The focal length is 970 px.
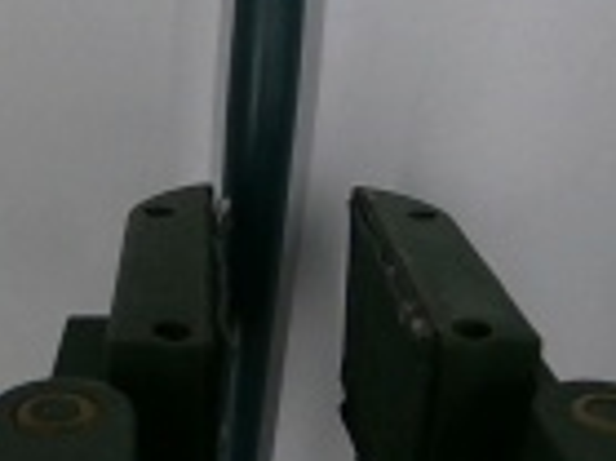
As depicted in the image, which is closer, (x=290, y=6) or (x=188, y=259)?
(x=188, y=259)

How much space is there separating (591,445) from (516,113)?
55 mm

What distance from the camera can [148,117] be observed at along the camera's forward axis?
0.376ft

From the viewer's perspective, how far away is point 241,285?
104 millimetres

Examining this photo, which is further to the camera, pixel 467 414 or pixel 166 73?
pixel 166 73

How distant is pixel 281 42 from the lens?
0.349 feet

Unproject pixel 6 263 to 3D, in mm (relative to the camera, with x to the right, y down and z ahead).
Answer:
(-38, 4, 119)

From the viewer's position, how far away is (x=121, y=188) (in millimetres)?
117

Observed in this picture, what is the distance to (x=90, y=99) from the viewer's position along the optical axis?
11.4 centimetres

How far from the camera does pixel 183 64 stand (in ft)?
0.370

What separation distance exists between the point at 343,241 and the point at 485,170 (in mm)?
19

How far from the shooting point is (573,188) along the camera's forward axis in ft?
0.390

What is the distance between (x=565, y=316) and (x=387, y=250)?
41 mm

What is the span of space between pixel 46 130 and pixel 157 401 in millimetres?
52

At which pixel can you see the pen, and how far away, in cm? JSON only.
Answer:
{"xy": [263, 206], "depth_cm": 10.4}

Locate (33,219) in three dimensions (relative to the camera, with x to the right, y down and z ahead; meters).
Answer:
(-0.034, -0.001, 0.118)

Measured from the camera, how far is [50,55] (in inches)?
4.41
